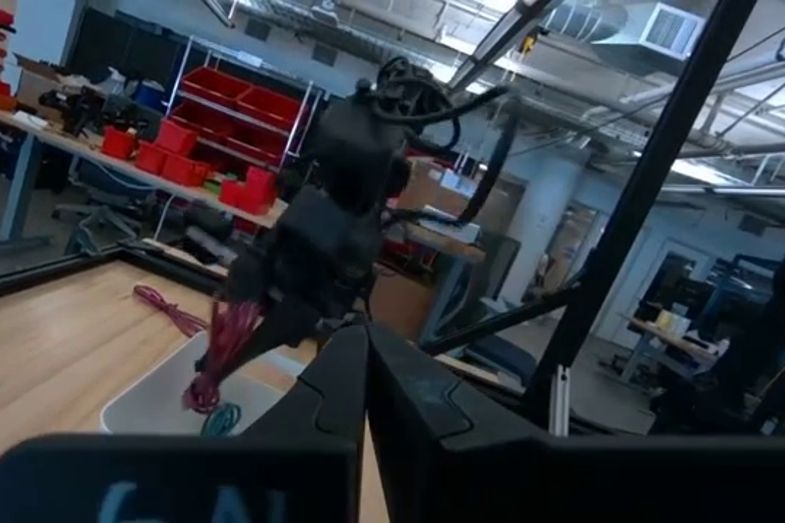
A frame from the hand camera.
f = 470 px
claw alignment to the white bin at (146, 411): Left 146 mm, then down 168 mm.
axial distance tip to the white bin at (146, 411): 196 mm.
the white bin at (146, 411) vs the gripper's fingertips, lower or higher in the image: Lower.
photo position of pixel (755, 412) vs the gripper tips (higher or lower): Lower.
